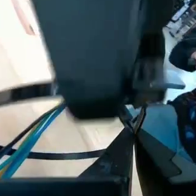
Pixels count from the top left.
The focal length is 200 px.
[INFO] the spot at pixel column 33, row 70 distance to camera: 226 millimeters
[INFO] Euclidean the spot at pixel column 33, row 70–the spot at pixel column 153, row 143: 180 millimeters
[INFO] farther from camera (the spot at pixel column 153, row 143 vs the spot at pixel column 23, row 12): the spot at pixel column 23, row 12
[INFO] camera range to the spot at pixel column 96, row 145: 208 millimeters
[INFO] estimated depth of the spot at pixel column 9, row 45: 231 millimeters
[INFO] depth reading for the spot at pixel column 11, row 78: 201 millimeters
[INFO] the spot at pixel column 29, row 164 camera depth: 157 millimeters
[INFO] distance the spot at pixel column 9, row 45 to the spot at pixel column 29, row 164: 141 millimeters
